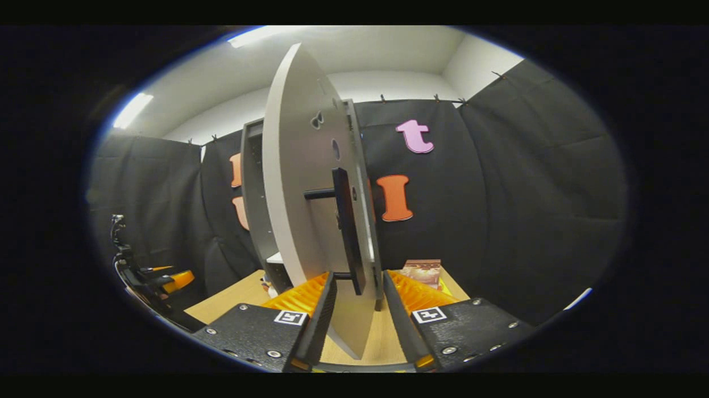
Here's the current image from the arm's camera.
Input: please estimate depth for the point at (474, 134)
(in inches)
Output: Roughly 33.6 in from the viewpoint.
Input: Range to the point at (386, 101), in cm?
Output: 97.6 cm from the camera.
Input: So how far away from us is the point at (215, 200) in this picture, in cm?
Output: The point at (215, 200) sits about 94.8 cm away.
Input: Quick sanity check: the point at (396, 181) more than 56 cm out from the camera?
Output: yes
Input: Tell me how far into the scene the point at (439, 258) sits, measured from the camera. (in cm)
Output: The camera is 93.7 cm from the point at (439, 258).
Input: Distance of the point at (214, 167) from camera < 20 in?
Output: no
